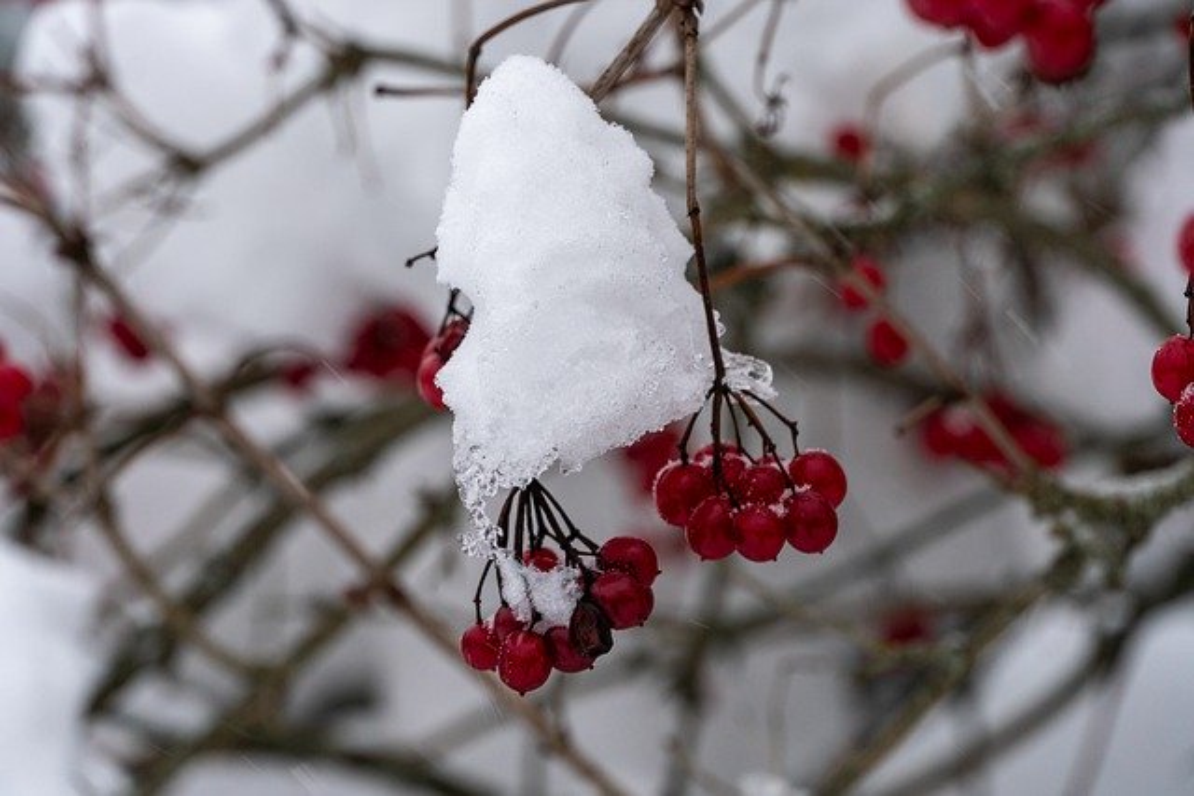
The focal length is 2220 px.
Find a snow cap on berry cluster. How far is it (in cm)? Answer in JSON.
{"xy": [560, 288], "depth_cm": 34.3}
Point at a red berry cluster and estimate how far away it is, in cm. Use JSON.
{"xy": [592, 612], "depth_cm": 35.3}
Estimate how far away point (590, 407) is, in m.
0.34
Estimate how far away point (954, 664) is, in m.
0.51
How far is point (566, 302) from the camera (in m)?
0.34
